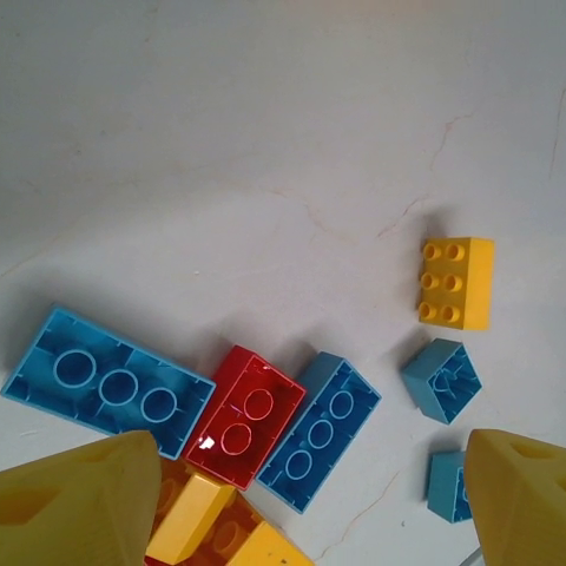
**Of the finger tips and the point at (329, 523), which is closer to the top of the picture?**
the finger tips

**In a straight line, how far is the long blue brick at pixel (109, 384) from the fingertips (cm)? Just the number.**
9.7

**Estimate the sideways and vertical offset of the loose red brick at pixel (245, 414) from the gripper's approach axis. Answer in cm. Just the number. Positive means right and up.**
(-2.5, -5.6)

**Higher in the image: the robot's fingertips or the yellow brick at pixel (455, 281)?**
the yellow brick at pixel (455, 281)

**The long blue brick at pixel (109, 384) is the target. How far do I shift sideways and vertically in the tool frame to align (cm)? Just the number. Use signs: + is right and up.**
(-7.0, -3.0)

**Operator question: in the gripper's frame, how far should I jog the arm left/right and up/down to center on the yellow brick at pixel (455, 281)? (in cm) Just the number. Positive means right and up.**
(7.5, -3.0)

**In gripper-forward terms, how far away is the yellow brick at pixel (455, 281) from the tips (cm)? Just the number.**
14.5

